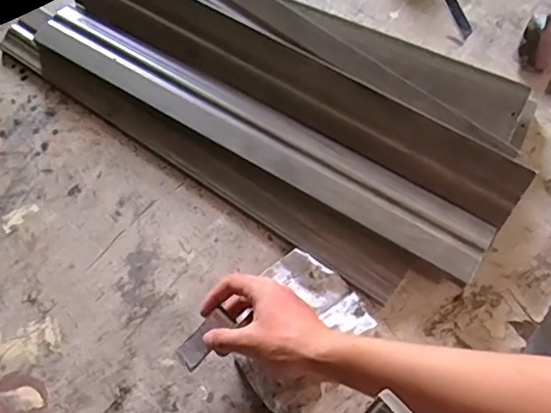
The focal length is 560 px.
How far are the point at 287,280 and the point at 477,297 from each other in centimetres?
20.8

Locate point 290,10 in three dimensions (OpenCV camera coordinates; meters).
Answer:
(0.018, -0.238, 0.677)

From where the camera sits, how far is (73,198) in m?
0.671

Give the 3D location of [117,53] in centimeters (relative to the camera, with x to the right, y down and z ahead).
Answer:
(-19.7, -19.0, 69.0)

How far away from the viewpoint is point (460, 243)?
1.937 ft

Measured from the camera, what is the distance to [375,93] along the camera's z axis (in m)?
0.626

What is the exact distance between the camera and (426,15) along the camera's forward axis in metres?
0.753

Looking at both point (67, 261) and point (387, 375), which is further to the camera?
point (67, 261)

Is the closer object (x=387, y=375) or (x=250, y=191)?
(x=387, y=375)

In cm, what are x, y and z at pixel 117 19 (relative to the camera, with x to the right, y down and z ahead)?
(-20.3, -24.0, 71.0)

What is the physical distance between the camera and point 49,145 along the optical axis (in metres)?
0.699

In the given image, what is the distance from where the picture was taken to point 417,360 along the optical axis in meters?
0.422

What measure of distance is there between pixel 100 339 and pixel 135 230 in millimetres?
127

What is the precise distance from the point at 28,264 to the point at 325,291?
34.2 cm

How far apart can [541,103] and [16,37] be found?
68.4 centimetres

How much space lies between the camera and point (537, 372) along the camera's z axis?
37.7 cm

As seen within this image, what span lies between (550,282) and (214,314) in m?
0.372

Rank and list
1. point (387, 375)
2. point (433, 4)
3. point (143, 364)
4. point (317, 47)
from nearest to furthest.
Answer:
1. point (387, 375)
2. point (143, 364)
3. point (317, 47)
4. point (433, 4)

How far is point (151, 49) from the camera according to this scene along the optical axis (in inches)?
27.27

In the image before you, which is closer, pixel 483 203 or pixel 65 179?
pixel 483 203

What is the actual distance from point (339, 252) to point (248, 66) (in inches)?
9.61

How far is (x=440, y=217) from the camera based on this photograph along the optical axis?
60.5 cm

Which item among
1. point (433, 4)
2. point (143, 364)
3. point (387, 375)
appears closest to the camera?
point (387, 375)
